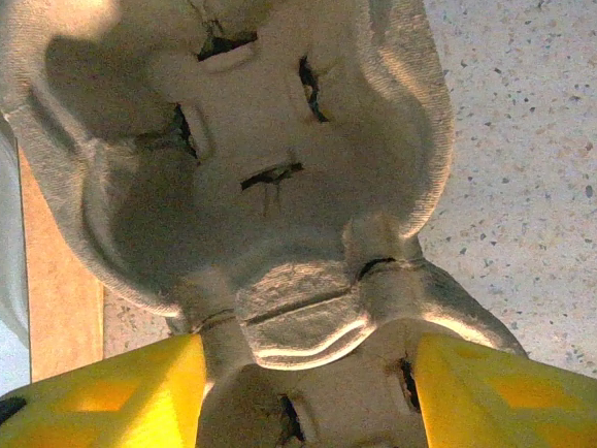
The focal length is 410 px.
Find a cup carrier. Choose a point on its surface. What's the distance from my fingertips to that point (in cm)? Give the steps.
Where the fingertips would meet: at (309, 354), depth ≈ 9.3 cm
Cup carrier: at (251, 139), depth ≈ 13.7 cm
Ahead = object depth − fingertip depth = 13.7 − 9.3 = 4.4 cm
Right of the fingertips ≈ -1.9 cm
Down from the fingertips ≈ -5.6 cm
Distance = √(ahead² + right² + down²) = √(4.4² + (-1.9)² + (-5.6)²) = 7.4 cm
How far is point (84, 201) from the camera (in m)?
0.11
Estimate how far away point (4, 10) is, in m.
0.10
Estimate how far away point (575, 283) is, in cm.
18.5
